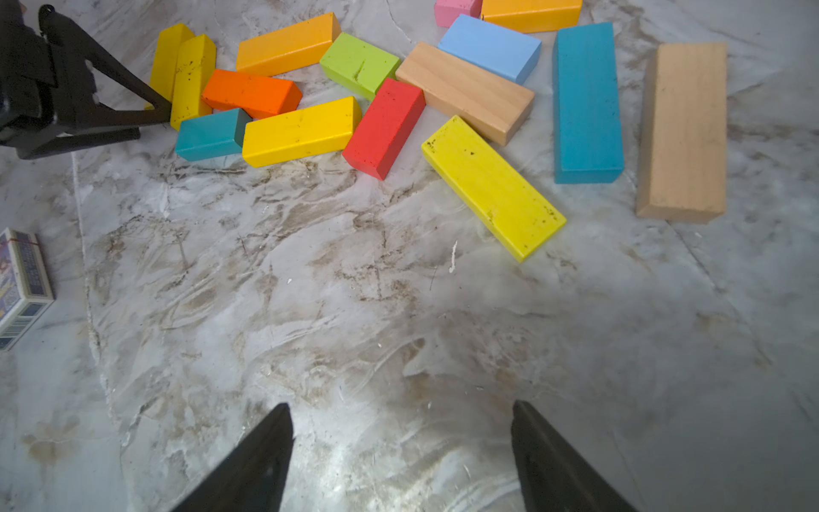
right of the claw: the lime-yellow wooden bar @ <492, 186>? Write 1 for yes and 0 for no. 1
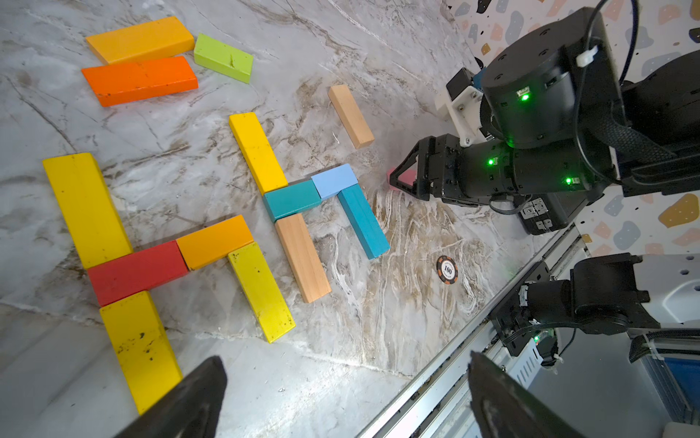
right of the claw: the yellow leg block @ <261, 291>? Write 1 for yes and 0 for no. 0
